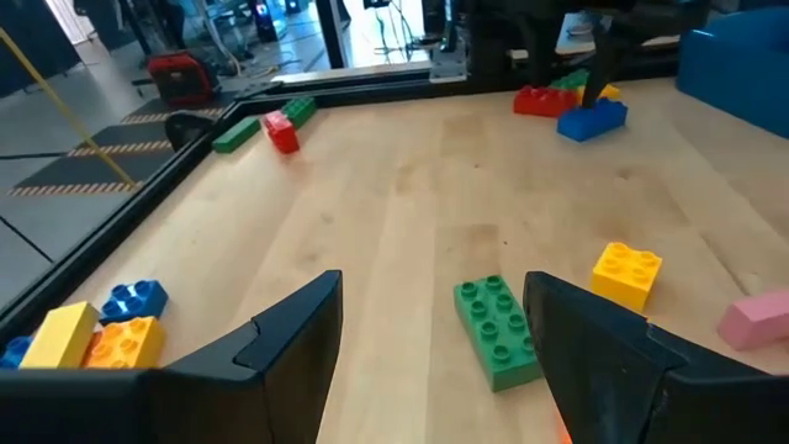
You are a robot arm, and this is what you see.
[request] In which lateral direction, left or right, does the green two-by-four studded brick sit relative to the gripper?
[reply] Right.
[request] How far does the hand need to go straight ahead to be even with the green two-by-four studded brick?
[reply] 8.7 centimetres.
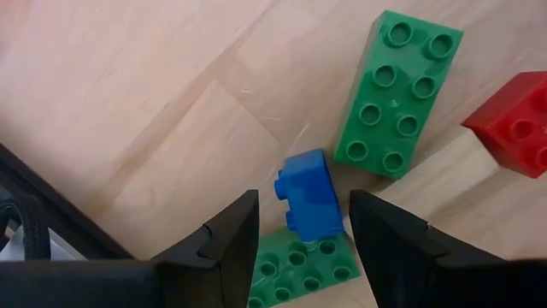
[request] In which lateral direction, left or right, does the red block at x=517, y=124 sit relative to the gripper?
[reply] Right.
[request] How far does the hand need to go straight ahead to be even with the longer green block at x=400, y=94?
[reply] 1.8 centimetres.
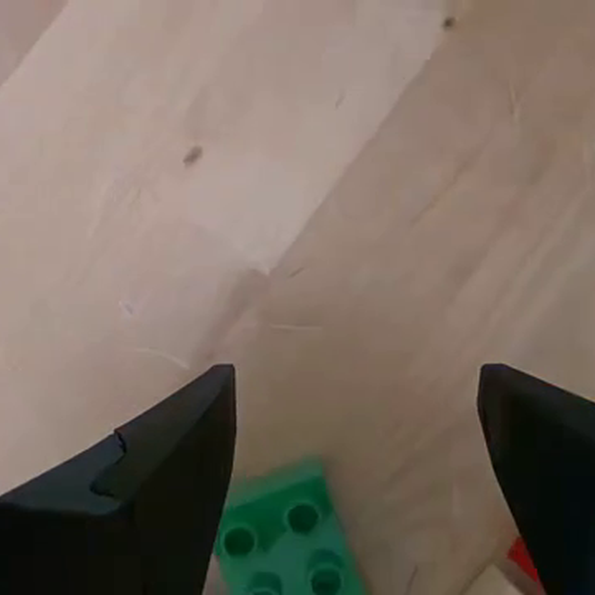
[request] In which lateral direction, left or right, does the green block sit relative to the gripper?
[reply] Left.
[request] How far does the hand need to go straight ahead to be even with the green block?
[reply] 0.8 centimetres.
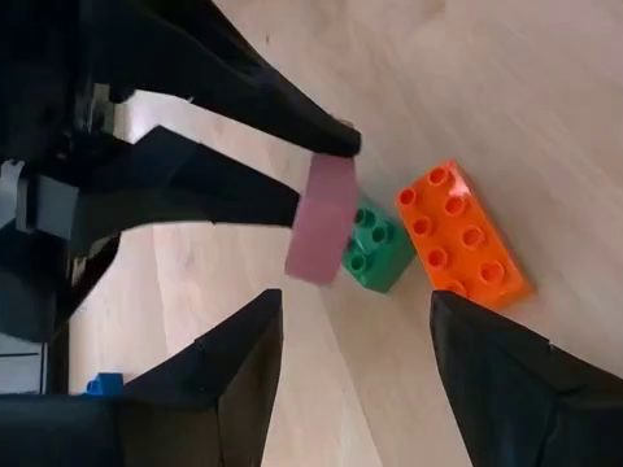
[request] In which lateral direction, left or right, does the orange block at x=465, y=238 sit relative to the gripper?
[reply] Right.
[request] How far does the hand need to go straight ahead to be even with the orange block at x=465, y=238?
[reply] 6.0 centimetres.
